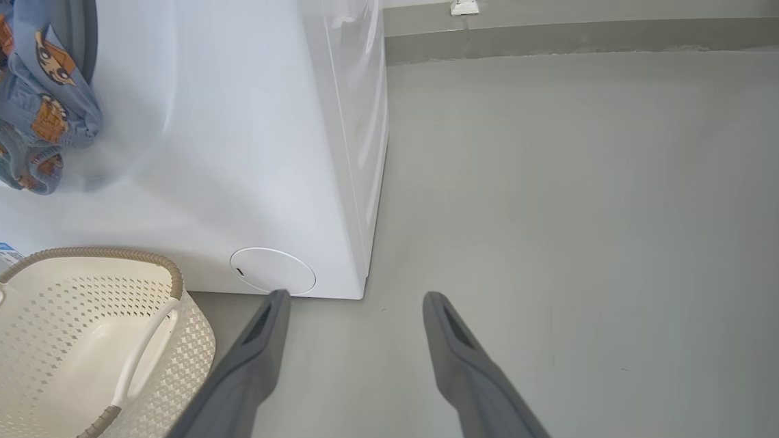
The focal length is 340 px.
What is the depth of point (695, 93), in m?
0.63
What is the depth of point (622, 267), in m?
0.42
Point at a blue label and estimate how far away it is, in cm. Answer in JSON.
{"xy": [1, 250], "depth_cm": 48.5}
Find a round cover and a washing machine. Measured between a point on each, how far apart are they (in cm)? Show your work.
Round cover: at (273, 271), depth ~ 40.5 cm
Washing machine: at (237, 136), depth ~ 26.0 cm
Difference across the image ~ 11.7 cm
Depth difference = 40.5 - 26.0 = 14.5 cm
Straight-line distance = sqrt(difference across the image**2 + depth difference**2) = sqrt(11.7**2 + 14.5**2) = 18.6 cm
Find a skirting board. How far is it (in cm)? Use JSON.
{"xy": [557, 42], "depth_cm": 79.8}
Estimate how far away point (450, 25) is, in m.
0.81
